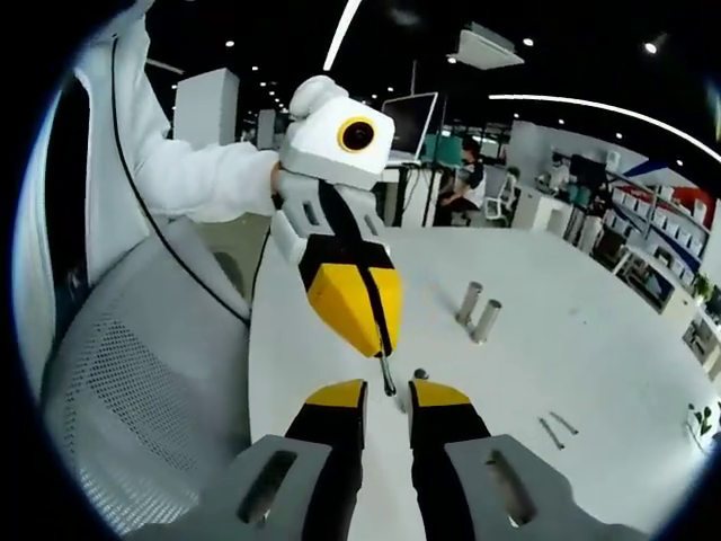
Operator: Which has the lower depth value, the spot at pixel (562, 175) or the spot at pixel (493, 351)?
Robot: spot at pixel (493, 351)
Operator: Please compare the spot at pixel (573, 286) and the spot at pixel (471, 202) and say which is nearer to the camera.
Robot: spot at pixel (573, 286)
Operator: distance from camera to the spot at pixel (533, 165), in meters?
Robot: 3.88
